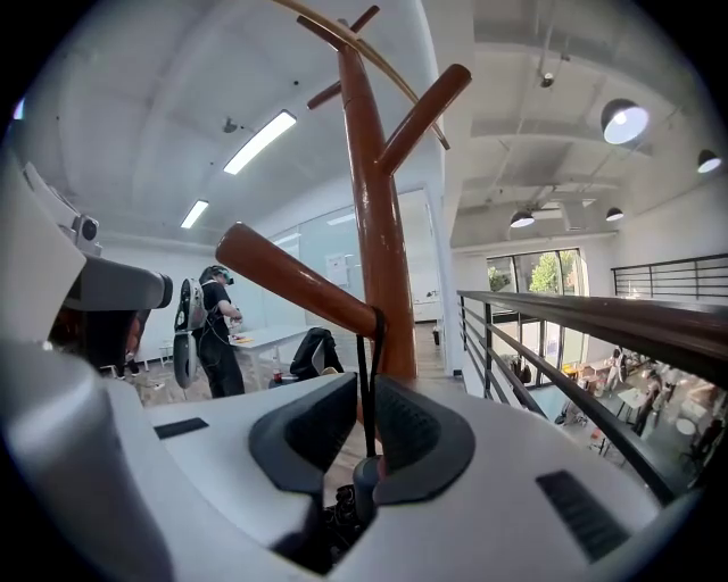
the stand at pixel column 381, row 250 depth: 0.10 metres
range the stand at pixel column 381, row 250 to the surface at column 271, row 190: 3.86 metres
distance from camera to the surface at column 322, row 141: 2.09 metres
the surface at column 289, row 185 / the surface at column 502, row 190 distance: 4.69 metres
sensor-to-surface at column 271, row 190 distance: 2.87 metres
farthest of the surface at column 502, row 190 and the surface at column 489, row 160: the surface at column 502, row 190
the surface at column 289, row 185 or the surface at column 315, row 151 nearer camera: the surface at column 315, row 151
